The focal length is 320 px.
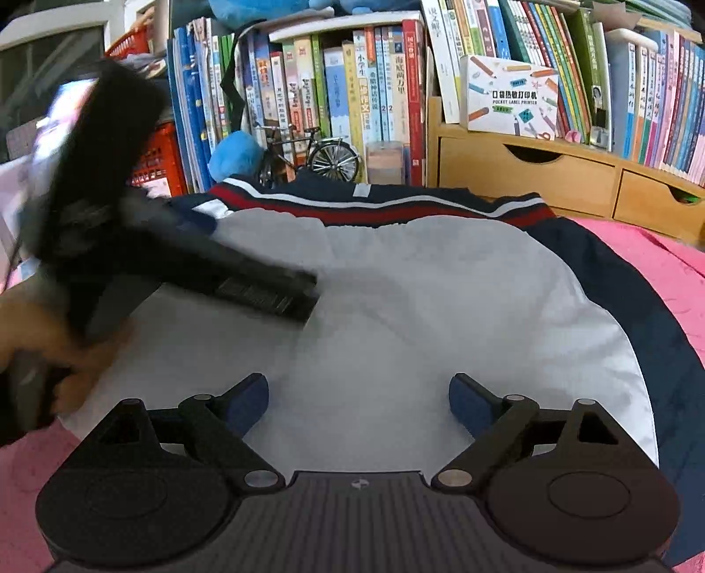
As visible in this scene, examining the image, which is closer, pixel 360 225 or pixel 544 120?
pixel 360 225

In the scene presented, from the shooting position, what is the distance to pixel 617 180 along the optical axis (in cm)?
29.3

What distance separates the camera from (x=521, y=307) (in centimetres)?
15.4

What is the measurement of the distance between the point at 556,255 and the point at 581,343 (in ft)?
0.20

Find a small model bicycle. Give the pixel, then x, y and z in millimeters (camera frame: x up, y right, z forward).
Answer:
(309, 152), at (203, -70, 415)

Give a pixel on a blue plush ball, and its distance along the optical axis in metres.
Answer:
(236, 154), 0.372 metres

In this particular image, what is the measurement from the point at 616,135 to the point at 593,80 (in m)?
0.08

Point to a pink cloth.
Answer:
(652, 260)

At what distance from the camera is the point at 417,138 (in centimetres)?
35.5

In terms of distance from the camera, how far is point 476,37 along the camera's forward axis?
30.1 cm

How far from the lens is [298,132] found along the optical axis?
0.41 m

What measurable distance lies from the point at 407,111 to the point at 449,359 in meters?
0.34

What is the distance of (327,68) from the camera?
0.36 meters

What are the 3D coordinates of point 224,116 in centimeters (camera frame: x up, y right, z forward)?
(25.7, -18.8, 38.1)

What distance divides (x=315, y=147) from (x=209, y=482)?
0.43 m

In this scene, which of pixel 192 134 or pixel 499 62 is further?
pixel 192 134

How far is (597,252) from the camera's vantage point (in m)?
0.18

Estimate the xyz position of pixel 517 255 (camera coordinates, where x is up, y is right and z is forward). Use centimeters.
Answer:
(2.7, 9.0, 17.7)

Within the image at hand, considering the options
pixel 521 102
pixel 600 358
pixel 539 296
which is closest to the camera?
pixel 600 358

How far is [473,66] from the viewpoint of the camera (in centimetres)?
27.9
